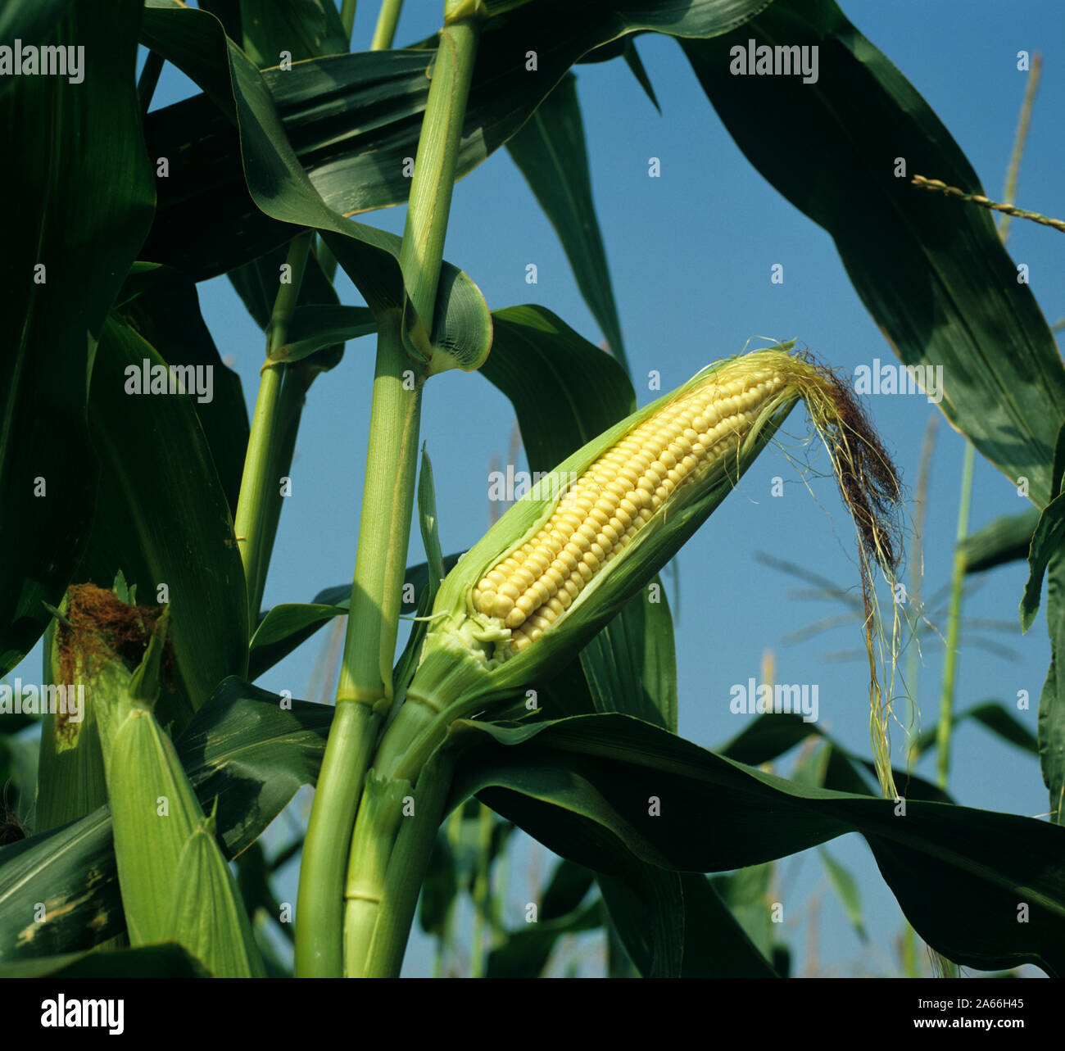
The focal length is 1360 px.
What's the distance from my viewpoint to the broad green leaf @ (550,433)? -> ~81.1 cm
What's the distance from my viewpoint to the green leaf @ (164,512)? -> ~64.5 cm
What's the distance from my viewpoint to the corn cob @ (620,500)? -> ~61.9 cm
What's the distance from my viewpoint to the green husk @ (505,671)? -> ~58.2 cm
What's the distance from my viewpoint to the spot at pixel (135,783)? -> ~51.3 cm
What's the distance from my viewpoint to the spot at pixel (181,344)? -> ~75.4 cm
